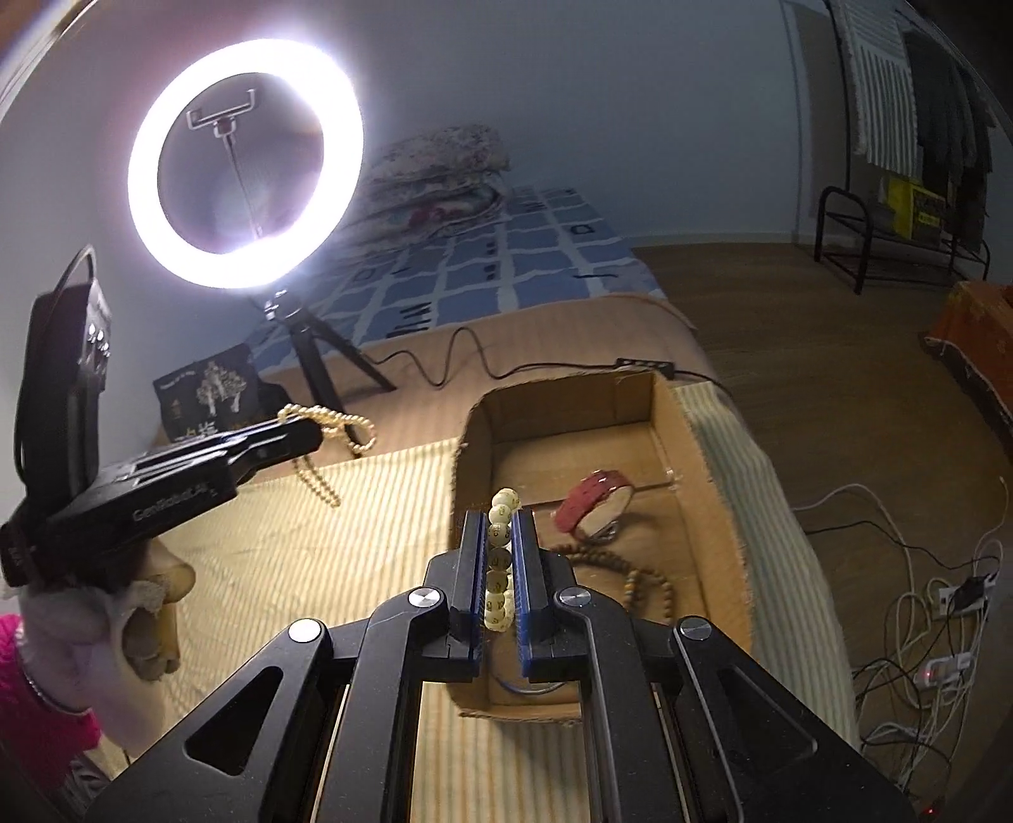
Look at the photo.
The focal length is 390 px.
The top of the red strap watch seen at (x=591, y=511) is 6.2 cm above the table.
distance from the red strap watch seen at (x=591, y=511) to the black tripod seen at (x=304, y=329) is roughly 34.2 cm
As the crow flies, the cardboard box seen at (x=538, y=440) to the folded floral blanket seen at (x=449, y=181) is 90.0 cm.
